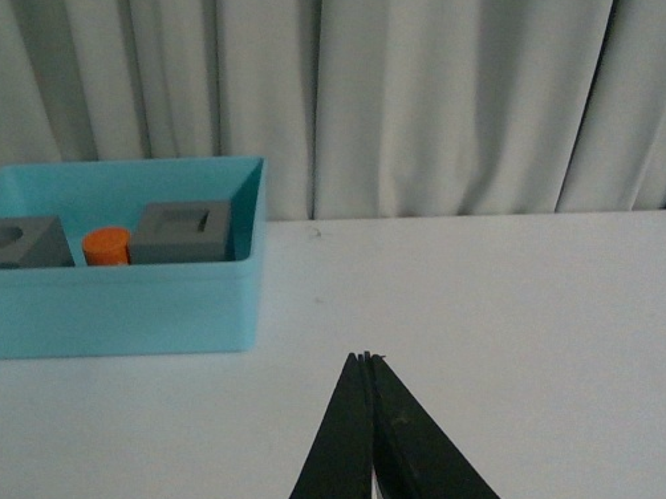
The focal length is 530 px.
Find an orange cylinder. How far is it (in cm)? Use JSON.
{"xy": [104, 246], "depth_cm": 49.5}
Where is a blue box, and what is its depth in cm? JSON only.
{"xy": [198, 307], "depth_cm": 45.3}
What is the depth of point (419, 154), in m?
0.656
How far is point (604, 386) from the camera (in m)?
0.444
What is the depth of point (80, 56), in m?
0.561
